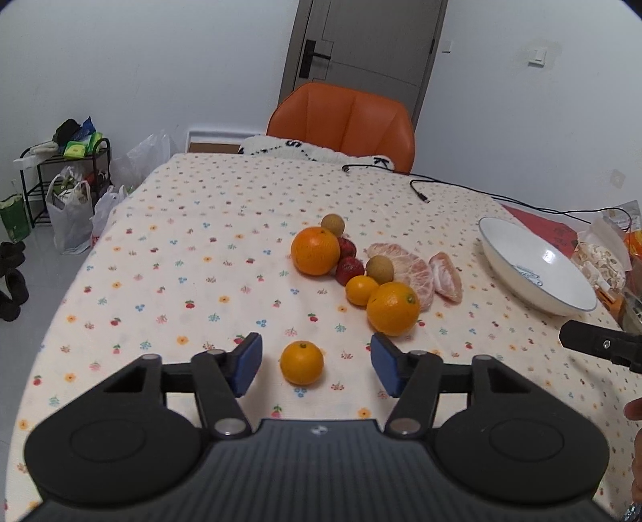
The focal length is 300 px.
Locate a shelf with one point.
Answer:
[66, 159]

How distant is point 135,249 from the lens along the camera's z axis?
231 mm

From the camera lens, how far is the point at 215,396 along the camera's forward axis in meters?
0.07

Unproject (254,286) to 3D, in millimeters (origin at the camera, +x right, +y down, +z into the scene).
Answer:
(-50, 14, 228)

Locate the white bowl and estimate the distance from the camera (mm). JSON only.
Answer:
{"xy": [518, 277], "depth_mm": 265}

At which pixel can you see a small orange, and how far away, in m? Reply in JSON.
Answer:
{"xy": [302, 362], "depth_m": 0.158}

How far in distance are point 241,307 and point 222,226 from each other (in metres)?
0.12

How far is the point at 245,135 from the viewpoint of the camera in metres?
1.53

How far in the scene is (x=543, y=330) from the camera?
25.3 cm

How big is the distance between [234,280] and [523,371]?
0.26 meters

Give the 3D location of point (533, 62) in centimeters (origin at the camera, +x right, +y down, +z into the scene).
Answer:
(90.6, -87.6, 78.2)

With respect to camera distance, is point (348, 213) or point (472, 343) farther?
point (348, 213)

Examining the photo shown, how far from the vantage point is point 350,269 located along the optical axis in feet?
0.80

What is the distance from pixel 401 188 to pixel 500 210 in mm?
271

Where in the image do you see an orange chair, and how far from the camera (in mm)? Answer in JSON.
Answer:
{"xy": [341, 121], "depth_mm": 912}

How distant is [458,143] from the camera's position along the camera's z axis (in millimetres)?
1348

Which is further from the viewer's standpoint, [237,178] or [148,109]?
[148,109]

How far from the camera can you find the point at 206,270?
230mm

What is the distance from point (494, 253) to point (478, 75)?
1423 millimetres

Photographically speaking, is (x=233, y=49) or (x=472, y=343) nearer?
(x=472, y=343)

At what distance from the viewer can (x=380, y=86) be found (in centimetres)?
152.2
